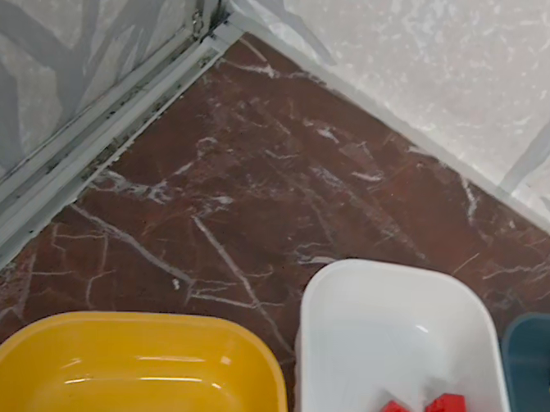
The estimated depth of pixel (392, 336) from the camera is 46.6 cm.
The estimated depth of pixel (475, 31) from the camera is 56.0 cm.
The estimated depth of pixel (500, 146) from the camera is 61.4 cm.
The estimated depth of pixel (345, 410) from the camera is 42.1 cm.
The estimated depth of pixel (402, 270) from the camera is 43.3 cm.
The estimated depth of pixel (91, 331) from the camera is 36.4 cm.
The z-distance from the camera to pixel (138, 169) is 51.3 cm.
